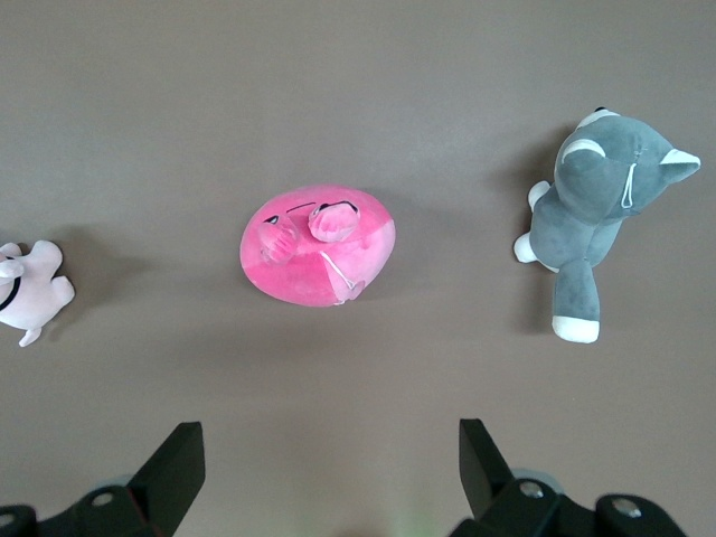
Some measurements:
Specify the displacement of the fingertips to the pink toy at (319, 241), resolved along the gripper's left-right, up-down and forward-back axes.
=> left: 0.029 m, then up: 0.056 m, then forward: 0.299 m
